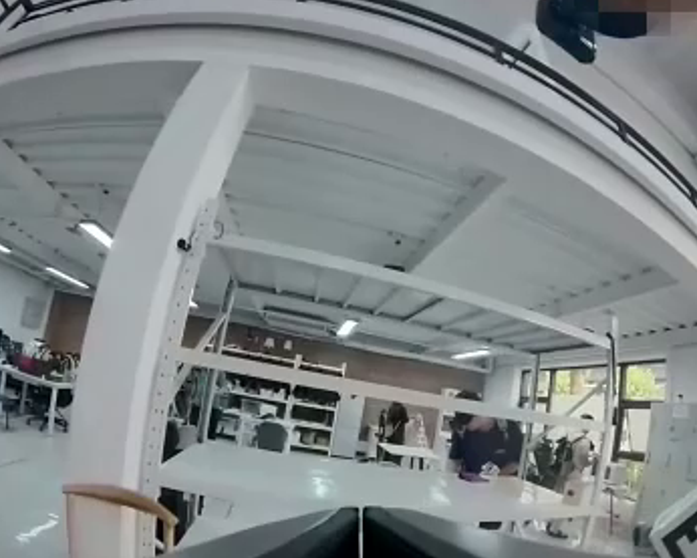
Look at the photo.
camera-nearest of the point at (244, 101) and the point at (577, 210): The point at (244, 101)
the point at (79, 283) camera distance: 4.5 meters
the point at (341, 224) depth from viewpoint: 3.0 meters
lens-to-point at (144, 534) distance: 0.7 meters
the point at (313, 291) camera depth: 1.5 meters
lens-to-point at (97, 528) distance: 0.6 meters
